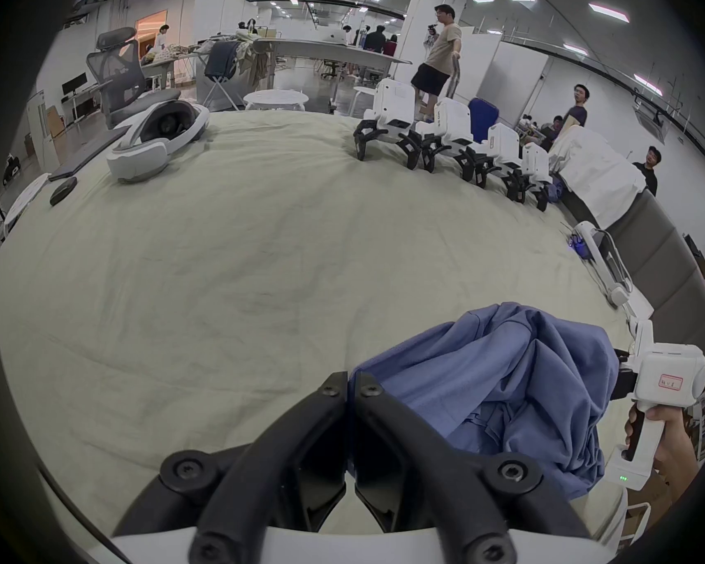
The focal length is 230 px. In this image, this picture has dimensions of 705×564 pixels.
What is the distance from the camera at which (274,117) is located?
0.532 metres

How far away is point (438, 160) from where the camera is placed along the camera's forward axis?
551mm

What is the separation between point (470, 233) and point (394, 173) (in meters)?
0.196

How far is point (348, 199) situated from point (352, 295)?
0.175 meters

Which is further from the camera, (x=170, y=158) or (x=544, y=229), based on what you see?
(x=544, y=229)

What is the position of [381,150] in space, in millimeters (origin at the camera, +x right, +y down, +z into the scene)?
(72, -318, 504)

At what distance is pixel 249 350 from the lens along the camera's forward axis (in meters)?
0.185

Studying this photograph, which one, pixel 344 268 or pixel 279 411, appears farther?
pixel 344 268

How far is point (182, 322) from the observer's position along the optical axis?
0.595ft

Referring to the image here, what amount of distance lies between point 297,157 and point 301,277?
288 mm

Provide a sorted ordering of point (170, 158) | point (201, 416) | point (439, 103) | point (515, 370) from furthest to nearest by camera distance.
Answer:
point (439, 103) > point (170, 158) > point (515, 370) > point (201, 416)

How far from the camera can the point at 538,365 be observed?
0.158 m

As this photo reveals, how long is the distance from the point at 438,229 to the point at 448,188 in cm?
18.3

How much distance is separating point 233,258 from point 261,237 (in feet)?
0.145

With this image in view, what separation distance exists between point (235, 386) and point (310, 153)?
43.1 centimetres

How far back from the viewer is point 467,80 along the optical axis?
7.819 feet

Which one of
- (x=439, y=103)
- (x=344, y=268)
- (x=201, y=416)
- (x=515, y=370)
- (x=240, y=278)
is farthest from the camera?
(x=439, y=103)

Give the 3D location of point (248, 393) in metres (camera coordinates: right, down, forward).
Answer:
(-0.084, 0.091, 0.164)

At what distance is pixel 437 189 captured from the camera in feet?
1.460

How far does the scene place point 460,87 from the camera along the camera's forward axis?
2.608 metres

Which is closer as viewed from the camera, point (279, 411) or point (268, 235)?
point (279, 411)

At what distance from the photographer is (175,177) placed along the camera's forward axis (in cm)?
30.3

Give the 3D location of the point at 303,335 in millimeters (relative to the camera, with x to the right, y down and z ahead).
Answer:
(-45, 48, 206)
